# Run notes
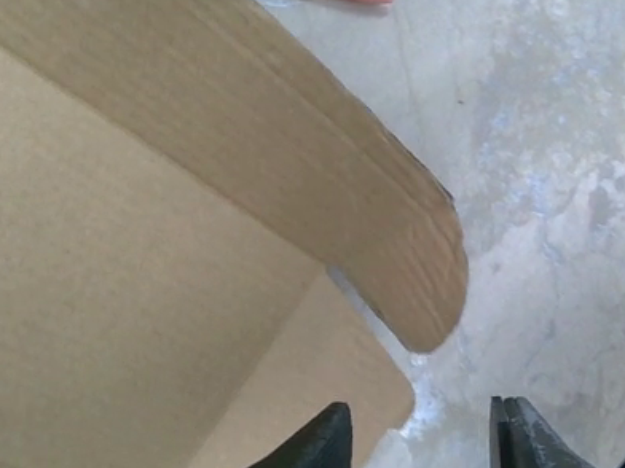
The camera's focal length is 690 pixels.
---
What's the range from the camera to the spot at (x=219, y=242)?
200 mm

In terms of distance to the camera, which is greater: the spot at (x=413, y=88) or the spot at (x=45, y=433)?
the spot at (x=413, y=88)

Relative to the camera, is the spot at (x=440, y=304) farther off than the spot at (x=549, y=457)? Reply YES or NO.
YES

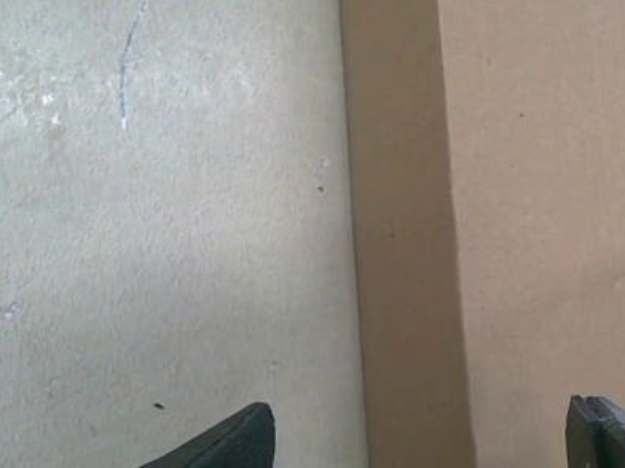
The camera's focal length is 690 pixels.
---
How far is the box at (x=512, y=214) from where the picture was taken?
176 mm

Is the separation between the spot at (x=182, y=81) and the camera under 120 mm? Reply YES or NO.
NO

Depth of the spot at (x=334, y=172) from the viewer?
216 mm

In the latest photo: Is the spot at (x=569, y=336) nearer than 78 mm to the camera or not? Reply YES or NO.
NO

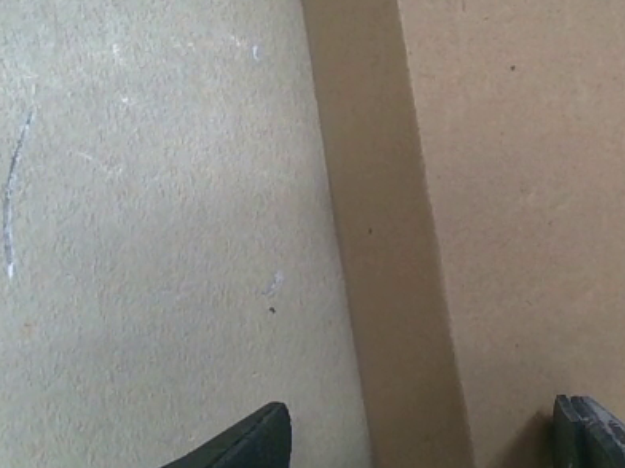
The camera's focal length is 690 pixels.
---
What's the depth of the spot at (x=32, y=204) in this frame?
164 mm

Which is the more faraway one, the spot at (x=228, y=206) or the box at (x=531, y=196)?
the spot at (x=228, y=206)

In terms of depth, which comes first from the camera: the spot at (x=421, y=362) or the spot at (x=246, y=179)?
the spot at (x=421, y=362)

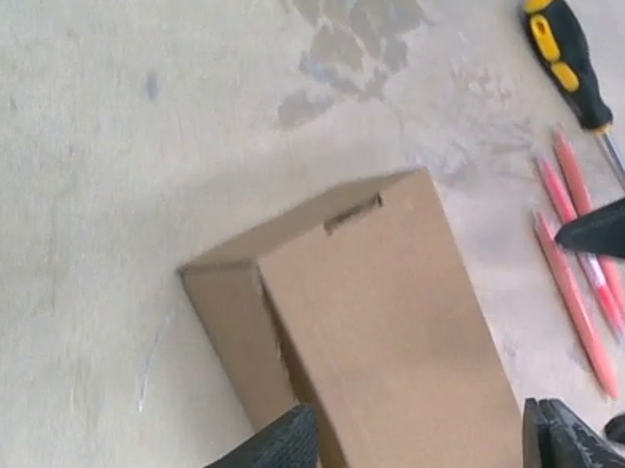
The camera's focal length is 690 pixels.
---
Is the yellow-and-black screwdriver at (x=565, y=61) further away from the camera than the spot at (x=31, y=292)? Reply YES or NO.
YES

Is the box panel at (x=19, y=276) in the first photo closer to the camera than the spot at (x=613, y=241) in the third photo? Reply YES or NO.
NO

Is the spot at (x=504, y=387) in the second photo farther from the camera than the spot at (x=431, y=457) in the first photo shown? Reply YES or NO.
NO

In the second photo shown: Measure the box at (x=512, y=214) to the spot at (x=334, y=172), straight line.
62 mm

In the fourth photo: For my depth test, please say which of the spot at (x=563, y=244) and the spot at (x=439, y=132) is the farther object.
the spot at (x=439, y=132)

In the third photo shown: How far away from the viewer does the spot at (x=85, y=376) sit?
161 mm

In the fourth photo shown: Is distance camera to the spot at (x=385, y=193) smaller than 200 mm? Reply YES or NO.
NO

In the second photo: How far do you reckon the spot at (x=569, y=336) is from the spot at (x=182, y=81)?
126 mm

